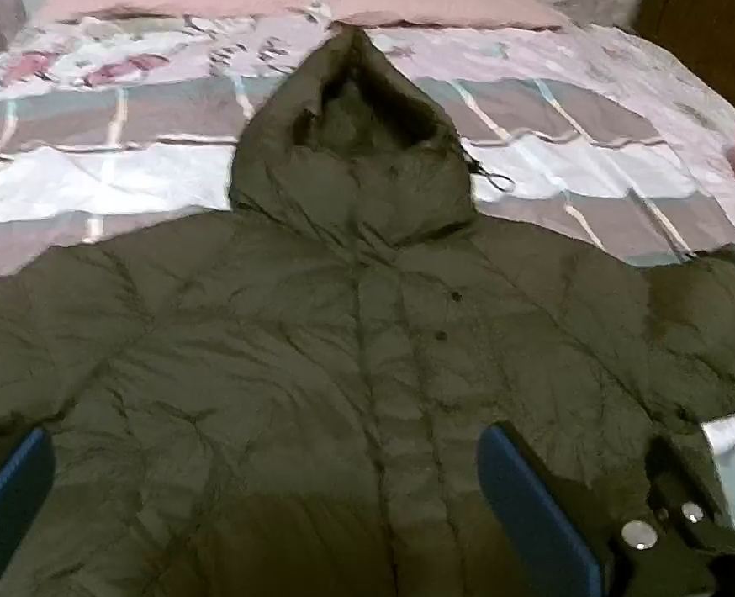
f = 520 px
1. Depth to the spot at (221, 124), please. Measure in inches.
About 26.1 inches.
2. what is distance between the spot at (73, 559) and the spot at (356, 492)
Measure in inches.
About 7.7 inches.
3. Depth of the spot at (73, 559) from the viewer? Measure in inches.
About 9.7 inches.
4. For the spot at (129, 466) and the spot at (663, 269), which is farther from the camera?
The spot at (663, 269).
5. Quick one: depth of the spot at (402, 485)? Measure in inches.
About 14.0 inches.
6. What's the straight distance from the spot at (663, 269) over to the spot at (221, 124)? Measure in inches.
About 23.5 inches.
7. The spot at (356, 492) or the spot at (403, 265): which one is nearer the camera?
The spot at (356, 492).
8. Checking: how far is the spot at (402, 485) from the spot at (129, 466)? Measure in inches.
About 7.6 inches.
